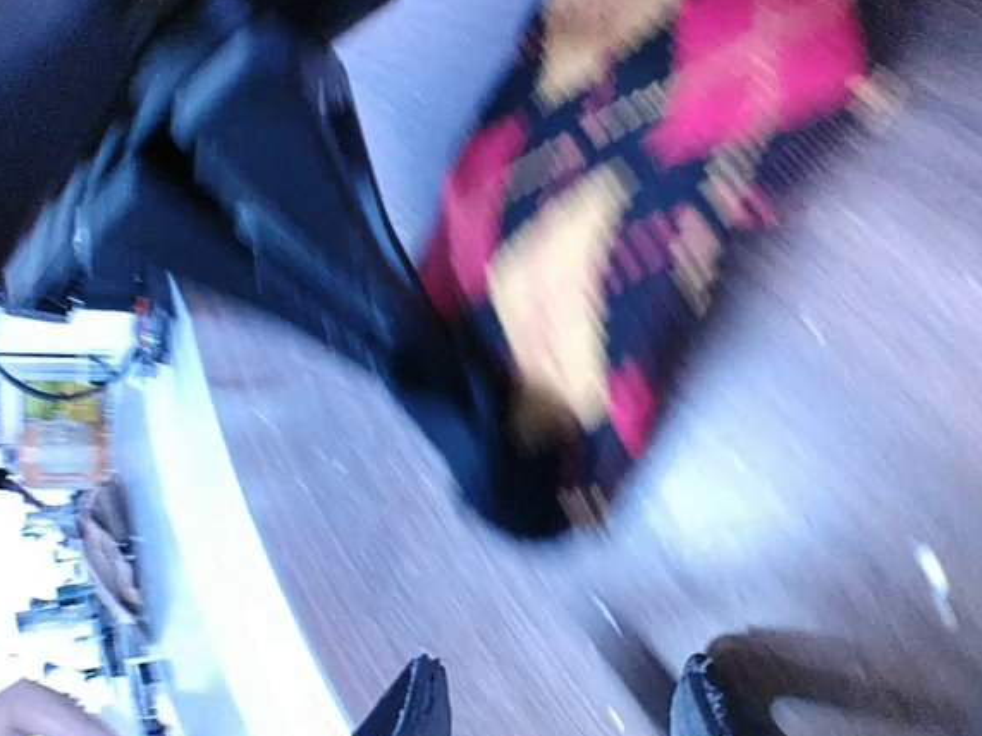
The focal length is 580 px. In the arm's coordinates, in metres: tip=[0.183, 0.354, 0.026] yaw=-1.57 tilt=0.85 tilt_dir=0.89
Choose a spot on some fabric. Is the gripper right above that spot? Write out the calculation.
Fabric: pixel (673, 93)
Going straight down, the gripper lands at: (618, 655)
Gap right in the picture ≈ 0.021 m
Gap up in the picture ≈ 0.104 m
Picture right, in the arm's axes = (cos(yaw), sin(yaw)) = (cos(-1.57), sin(-1.57)) = (0.001, -1.000)
Picture up, in the arm's axes = (-sin(yaw), cos(yaw)) = (1.000, 0.001)
Move = gap right × picture right + gap up × picture up = 0.021 × (0.001, -1.000) + 0.104 × (1.000, 0.001) = (0.104, -0.021) m
Goal = tip + move = (0.183, 0.354) + (0.104, -0.021) = (0.287, 0.333) m
Distance to move = √(0.104² + (-0.021)²) = 0.106 m
Lined up (within 0.02 m)? 0.106 ≥ 0.02, so no
